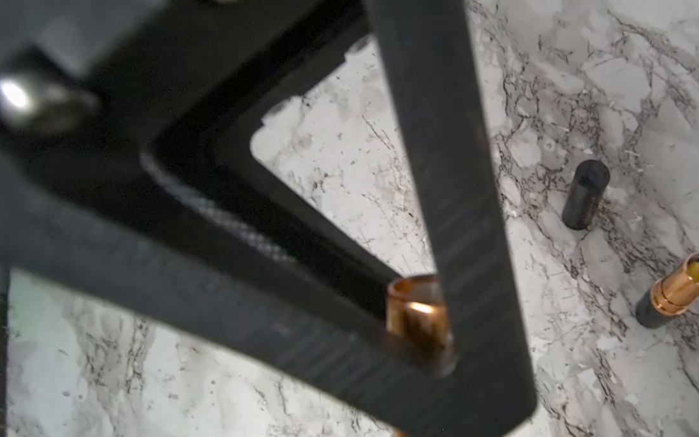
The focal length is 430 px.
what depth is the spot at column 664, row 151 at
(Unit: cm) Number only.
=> 26.2
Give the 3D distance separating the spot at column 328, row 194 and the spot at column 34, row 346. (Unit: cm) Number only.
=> 20.1
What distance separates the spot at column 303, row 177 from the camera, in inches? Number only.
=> 12.9
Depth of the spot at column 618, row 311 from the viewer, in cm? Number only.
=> 22.5
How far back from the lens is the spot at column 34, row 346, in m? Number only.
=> 0.321
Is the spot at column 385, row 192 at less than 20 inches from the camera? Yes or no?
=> yes
